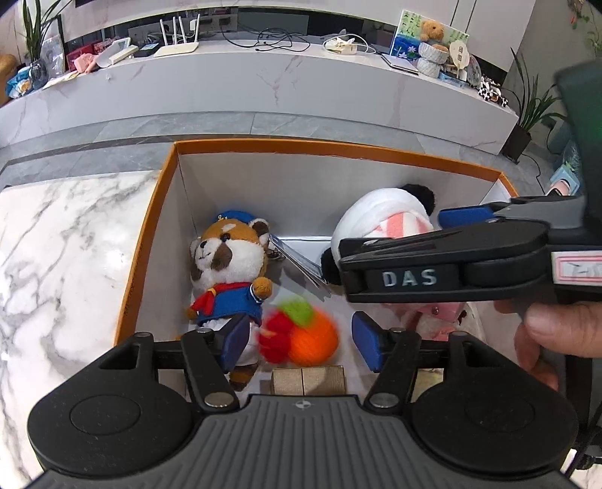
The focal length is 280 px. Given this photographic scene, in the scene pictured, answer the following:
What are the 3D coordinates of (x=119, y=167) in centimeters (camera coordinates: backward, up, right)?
(-89.0, 32.3, -71.0)

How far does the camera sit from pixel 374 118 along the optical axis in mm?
1206

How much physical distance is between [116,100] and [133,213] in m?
1.211

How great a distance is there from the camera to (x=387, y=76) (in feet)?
3.338

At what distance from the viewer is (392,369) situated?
0.240ft

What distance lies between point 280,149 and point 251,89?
3.613ft

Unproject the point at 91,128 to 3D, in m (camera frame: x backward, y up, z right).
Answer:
(-1.037, 0.628, -1.081)

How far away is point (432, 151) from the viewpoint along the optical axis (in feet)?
3.898

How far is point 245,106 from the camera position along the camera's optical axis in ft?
3.723

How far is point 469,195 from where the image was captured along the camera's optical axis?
0.777ft

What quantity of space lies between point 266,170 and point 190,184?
61 millimetres

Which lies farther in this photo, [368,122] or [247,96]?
[368,122]

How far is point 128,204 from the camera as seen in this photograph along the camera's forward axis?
0.284 m

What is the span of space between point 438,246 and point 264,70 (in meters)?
1.194

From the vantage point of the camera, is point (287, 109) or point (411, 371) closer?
point (411, 371)

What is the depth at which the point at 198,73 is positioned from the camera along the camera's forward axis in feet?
3.190

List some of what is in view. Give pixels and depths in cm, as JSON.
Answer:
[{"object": "blue outfit", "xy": [231, 303], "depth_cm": 18.3}, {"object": "orange-rimmed white box", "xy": [176, 150], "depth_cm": 17.7}]

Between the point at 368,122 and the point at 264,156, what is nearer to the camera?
the point at 264,156
